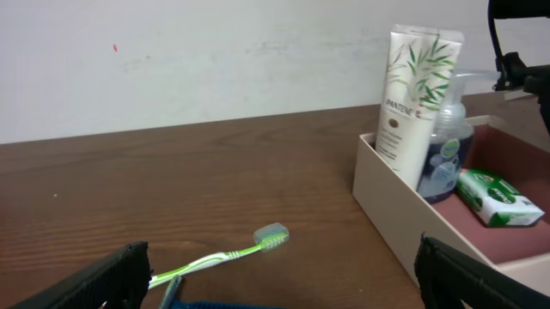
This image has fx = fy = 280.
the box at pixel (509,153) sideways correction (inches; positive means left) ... -11.2
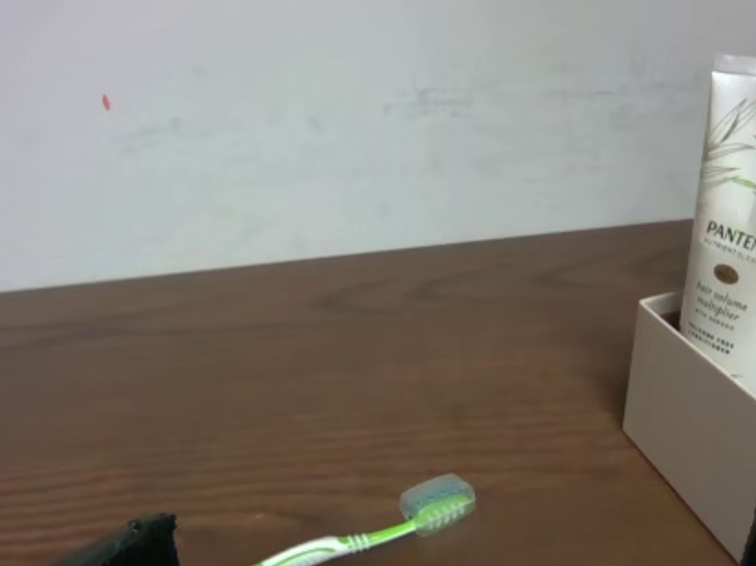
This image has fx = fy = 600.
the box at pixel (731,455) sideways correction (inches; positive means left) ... -5.0
